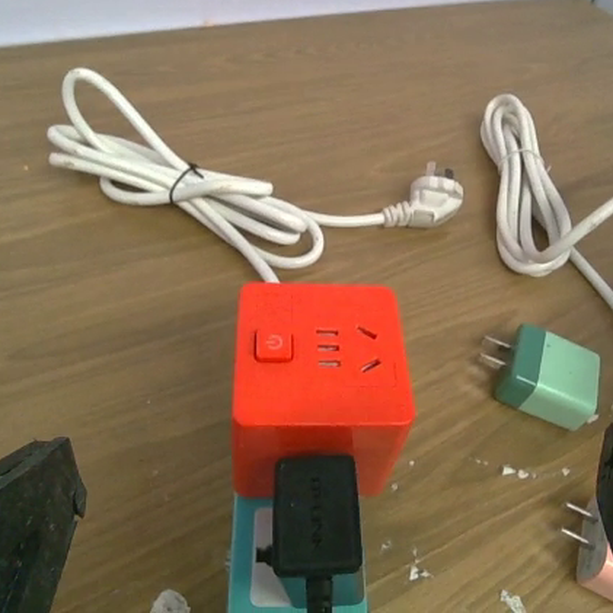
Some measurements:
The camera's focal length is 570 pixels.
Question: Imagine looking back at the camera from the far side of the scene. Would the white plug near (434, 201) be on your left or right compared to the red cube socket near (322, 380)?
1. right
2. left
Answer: 2

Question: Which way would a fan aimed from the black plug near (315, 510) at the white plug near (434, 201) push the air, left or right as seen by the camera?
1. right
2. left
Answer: 1

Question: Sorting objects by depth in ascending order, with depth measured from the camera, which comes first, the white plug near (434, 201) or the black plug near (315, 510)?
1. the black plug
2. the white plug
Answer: 1

